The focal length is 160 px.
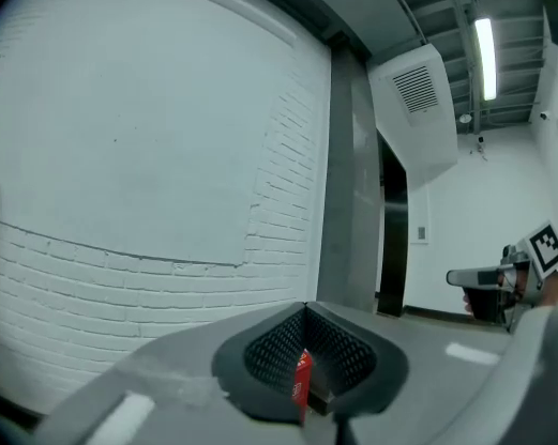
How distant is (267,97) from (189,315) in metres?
1.10

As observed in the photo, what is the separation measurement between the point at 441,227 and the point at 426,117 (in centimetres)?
170.0

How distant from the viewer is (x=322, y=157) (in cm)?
97.6

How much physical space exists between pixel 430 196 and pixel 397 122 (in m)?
1.47

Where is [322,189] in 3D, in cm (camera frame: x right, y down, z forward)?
(26.8, -20.1, 95.3)

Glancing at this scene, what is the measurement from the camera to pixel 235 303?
0.66 meters

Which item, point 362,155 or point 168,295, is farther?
point 362,155

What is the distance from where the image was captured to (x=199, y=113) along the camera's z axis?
0.58 metres

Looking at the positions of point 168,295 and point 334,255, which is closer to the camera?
point 168,295

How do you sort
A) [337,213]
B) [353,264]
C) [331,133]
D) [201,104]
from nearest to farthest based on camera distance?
[201,104], [353,264], [337,213], [331,133]

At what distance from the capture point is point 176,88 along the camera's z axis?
1.691 feet

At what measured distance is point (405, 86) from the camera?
3.193ft

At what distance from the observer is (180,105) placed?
0.54 m

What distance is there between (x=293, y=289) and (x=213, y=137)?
0.83 meters

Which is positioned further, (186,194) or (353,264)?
(353,264)

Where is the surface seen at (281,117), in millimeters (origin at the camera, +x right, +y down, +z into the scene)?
(1, -596, 815)

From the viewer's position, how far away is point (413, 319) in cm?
174.2

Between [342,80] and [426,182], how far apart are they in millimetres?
2330

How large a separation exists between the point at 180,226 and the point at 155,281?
0.22 metres

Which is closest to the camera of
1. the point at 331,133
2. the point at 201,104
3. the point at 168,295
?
the point at 168,295

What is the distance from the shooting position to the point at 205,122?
23.55 inches

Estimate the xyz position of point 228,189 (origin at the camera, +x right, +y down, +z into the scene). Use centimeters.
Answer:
(-21.1, -13.5, 66.1)

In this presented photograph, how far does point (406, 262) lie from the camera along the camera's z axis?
2.06 metres
